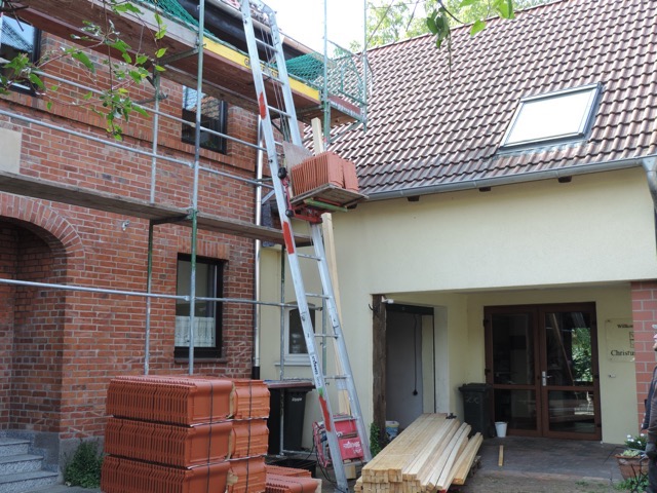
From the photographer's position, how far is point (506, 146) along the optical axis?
10.0 m

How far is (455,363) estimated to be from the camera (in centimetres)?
1259

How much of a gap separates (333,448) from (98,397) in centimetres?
299

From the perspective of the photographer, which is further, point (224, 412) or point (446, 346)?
point (446, 346)

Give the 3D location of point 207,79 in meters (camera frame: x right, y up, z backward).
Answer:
(-1.67, 2.31, -9.84)

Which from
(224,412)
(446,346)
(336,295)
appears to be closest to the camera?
(224,412)

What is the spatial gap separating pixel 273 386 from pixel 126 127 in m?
4.15

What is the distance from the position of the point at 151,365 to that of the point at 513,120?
6276 millimetres

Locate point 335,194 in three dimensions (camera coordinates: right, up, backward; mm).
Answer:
(82, 637, -8734)

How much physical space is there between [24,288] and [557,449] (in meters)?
8.05

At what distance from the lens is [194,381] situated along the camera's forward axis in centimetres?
653

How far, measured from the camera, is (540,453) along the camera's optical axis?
10641 mm

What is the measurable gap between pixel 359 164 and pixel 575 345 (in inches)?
190

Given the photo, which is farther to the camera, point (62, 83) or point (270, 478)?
point (62, 83)

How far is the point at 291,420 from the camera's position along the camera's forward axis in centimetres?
1059

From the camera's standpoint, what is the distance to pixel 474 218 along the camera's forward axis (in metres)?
10.1

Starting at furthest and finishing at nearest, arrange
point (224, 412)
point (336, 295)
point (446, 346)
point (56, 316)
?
point (446, 346), point (336, 295), point (56, 316), point (224, 412)

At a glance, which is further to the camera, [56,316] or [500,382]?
[500,382]

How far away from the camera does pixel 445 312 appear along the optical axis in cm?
1248

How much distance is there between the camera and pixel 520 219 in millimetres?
9680

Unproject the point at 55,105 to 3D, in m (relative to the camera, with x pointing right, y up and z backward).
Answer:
(-3.31, 1.72, -8.64)

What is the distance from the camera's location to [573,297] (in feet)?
39.6

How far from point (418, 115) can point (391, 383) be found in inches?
196
